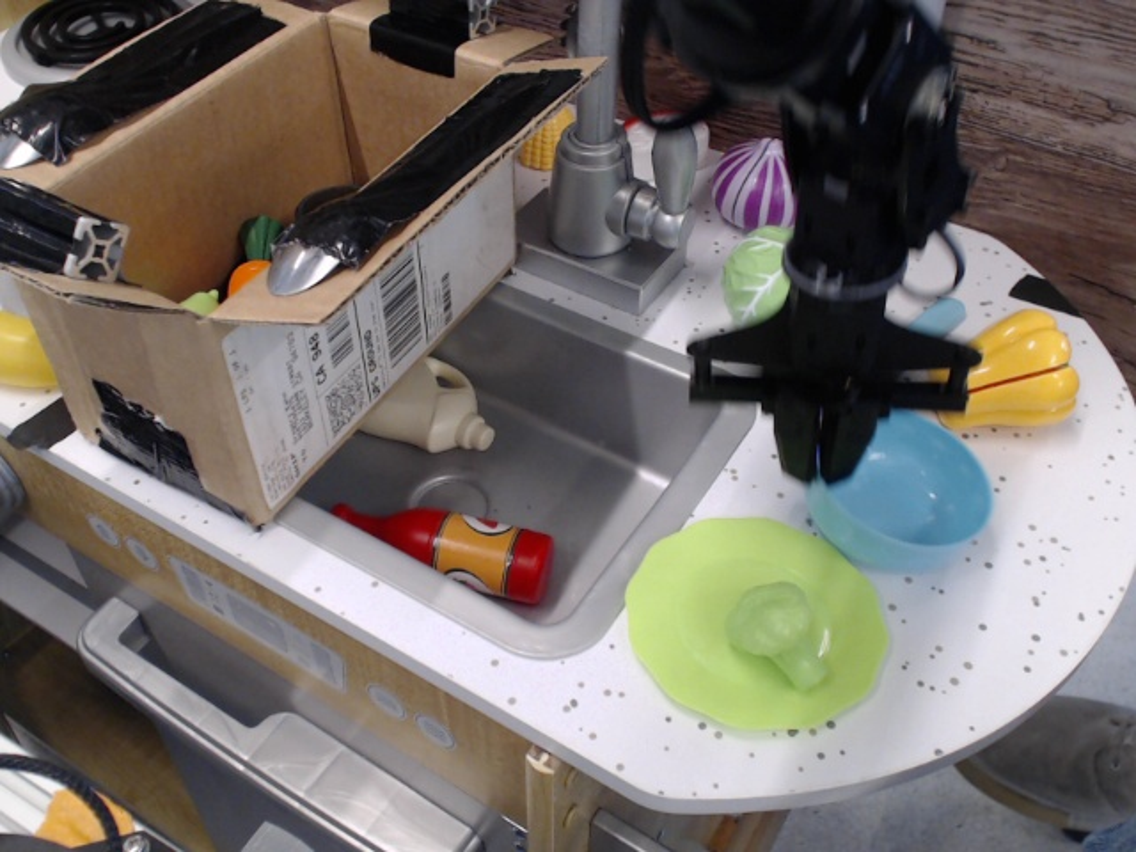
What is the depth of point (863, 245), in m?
0.334
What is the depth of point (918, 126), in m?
0.296
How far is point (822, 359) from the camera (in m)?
0.380
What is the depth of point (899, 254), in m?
0.354
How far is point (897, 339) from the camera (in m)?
0.391
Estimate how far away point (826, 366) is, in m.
0.383
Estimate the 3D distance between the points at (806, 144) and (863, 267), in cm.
4.3
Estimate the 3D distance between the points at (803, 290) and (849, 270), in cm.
1.6
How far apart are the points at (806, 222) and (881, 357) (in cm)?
6.7
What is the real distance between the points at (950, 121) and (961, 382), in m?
0.114
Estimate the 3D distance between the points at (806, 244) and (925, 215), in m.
0.038
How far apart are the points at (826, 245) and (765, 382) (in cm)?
7.4
